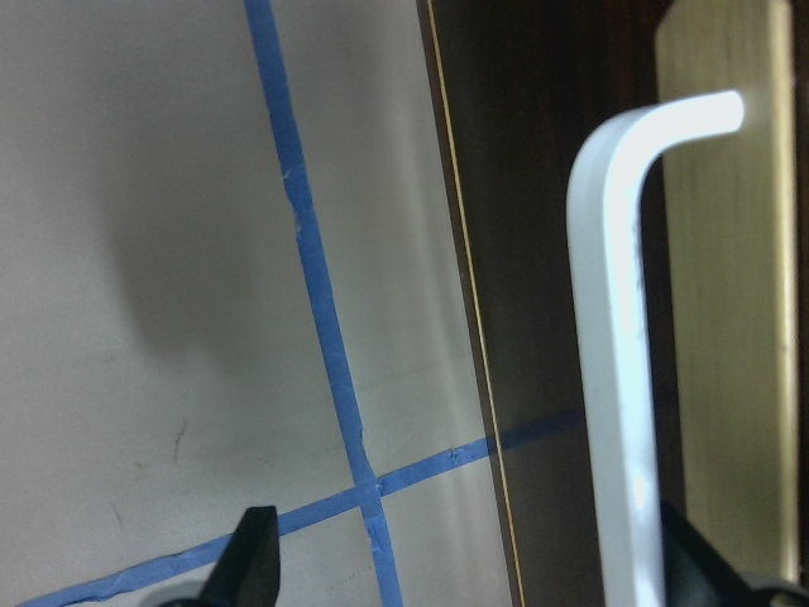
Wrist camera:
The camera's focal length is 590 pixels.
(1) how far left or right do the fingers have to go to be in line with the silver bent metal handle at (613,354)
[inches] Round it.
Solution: right: 1
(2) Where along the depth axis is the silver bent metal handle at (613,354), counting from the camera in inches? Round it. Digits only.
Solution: 5
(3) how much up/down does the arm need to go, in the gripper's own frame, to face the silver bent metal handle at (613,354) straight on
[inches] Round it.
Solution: up: 2
